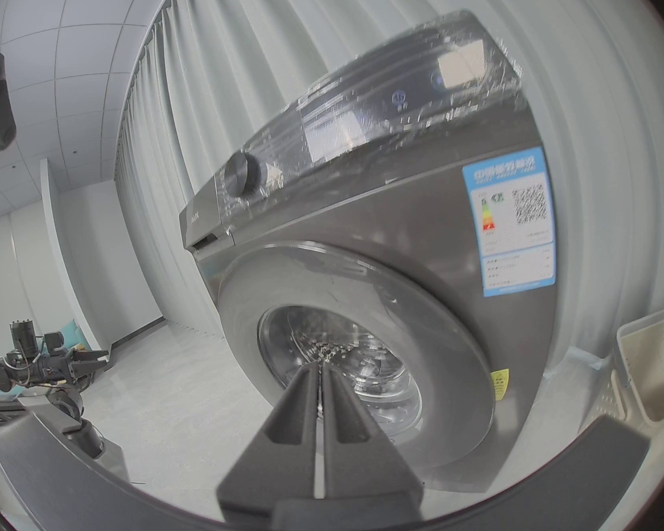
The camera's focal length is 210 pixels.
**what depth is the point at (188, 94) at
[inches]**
roughly 28.6in

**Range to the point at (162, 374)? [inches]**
roughly 51.1in

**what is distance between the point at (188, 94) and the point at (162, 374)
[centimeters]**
roughly 206.3cm

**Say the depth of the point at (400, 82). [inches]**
roughly 4.8in

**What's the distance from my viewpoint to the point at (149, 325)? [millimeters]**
roughly 2664mm

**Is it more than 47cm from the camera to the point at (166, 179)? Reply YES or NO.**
YES

